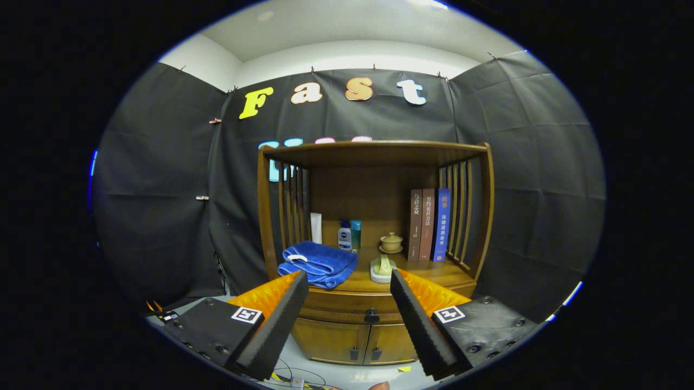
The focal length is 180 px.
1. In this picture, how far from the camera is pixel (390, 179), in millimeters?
683 mm
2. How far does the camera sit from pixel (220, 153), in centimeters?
105.3 cm
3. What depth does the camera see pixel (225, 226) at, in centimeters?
109.7 cm
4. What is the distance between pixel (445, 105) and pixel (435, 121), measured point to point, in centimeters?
21.3 cm
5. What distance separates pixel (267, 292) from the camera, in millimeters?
94 mm
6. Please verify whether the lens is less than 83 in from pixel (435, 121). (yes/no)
yes
